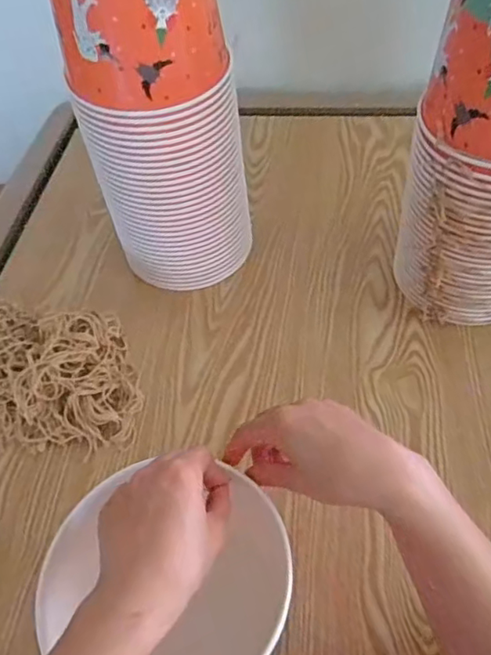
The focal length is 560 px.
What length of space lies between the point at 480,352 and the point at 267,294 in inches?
10.02

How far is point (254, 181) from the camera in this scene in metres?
0.82

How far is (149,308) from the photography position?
0.69m

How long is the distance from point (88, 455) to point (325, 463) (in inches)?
11.72

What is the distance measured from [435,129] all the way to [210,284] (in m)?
0.33

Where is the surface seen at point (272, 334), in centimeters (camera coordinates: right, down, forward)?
(3.2, 0.8, 64.8)

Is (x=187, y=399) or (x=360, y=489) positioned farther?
(x=187, y=399)

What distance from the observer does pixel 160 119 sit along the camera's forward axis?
1.705ft

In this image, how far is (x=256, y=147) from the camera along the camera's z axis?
2.872 ft

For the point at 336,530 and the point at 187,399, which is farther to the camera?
the point at 187,399

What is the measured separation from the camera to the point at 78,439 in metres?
0.58

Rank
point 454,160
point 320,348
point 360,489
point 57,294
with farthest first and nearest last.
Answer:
point 57,294 → point 320,348 → point 454,160 → point 360,489

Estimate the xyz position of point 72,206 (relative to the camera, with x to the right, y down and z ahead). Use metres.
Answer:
(-0.241, -0.170, 0.801)

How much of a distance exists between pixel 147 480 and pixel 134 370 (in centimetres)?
28.6

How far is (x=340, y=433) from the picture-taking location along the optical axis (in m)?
0.36

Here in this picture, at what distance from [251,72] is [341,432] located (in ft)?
2.66

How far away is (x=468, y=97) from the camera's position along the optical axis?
441mm

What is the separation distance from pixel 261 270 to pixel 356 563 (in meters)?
0.36

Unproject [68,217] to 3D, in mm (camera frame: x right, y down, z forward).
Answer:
(-242, -152, 787)

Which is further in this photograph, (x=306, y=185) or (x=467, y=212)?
(x=306, y=185)

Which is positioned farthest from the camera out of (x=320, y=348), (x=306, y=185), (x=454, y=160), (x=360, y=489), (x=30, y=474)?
(x=306, y=185)

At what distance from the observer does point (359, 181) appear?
80.1 centimetres

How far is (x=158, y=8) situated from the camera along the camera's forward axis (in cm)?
44.9
